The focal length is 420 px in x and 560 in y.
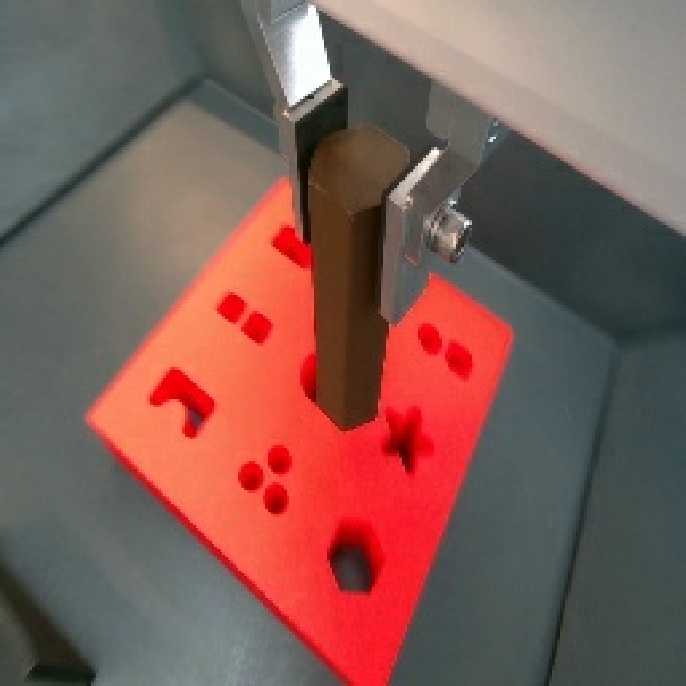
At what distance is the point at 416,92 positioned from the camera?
39.6 centimetres

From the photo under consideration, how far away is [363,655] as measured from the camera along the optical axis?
235 mm

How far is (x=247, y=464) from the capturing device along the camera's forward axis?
276 mm

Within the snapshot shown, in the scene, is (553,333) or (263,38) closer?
(263,38)

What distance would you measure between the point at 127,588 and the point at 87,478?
7.2 cm

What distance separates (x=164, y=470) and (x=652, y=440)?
0.358 meters

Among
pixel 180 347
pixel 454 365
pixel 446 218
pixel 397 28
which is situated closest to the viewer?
pixel 397 28

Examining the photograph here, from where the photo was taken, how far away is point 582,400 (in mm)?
376

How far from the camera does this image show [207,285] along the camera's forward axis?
33.3 cm

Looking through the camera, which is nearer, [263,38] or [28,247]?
[263,38]

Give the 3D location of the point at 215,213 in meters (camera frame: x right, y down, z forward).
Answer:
(-0.125, -0.102, 0.435)

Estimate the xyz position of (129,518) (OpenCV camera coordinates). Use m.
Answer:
(-0.149, 0.096, 0.302)

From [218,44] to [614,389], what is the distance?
50.7cm

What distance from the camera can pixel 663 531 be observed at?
0.279m

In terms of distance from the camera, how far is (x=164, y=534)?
29.9 cm

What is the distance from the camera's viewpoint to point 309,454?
281 mm

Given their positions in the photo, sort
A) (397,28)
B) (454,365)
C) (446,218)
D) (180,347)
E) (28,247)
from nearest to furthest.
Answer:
(397,28)
(446,218)
(180,347)
(454,365)
(28,247)

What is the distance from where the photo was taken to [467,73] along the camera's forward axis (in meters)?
0.073

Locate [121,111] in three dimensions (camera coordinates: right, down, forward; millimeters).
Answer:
(-242, -197, 469)

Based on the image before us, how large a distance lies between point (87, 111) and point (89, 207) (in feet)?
0.278

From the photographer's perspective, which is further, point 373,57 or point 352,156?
point 373,57

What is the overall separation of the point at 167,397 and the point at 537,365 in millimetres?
322

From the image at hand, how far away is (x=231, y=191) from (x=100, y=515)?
0.885ft
